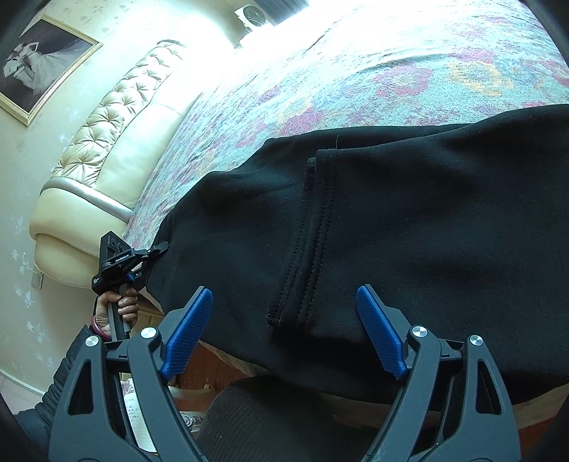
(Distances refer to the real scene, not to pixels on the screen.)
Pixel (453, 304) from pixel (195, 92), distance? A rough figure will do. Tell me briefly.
Roughly 138 centimetres.
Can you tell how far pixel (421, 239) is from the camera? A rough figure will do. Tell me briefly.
10 centimetres from the camera.
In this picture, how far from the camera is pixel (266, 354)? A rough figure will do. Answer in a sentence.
Its depth is about 13 centimetres.
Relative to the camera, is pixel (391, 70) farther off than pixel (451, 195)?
Yes
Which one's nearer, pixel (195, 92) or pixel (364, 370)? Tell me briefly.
Should be pixel (364, 370).
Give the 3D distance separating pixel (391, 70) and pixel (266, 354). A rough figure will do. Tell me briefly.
Close to 30 centimetres.
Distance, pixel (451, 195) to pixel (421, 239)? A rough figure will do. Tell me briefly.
~3 centimetres
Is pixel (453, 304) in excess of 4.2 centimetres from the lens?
Yes
